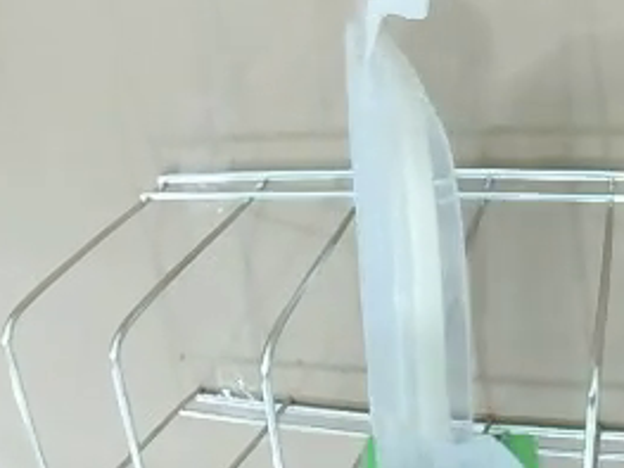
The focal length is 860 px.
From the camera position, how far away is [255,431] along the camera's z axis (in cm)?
32.2

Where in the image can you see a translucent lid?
(404, 272)

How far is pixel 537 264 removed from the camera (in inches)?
10.24

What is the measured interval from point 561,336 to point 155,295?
0.470ft

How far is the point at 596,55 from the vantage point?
0.230 m

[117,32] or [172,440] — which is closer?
[117,32]

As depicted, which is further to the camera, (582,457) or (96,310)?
(96,310)

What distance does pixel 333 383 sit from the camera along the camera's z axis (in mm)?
302

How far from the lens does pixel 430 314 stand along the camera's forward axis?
110 millimetres

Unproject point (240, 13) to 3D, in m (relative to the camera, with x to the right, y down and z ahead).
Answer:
(-0.023, -0.068, 0.261)

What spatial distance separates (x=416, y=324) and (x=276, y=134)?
0.560 ft

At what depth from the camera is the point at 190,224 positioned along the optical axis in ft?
0.975

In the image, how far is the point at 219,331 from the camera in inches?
12.21

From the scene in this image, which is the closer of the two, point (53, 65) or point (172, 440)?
point (53, 65)

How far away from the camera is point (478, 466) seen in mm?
105

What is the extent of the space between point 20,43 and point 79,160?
0.047 metres

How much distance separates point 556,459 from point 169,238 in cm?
15.6

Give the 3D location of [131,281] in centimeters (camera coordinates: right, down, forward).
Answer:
(-6.7, 1.7, 31.6)
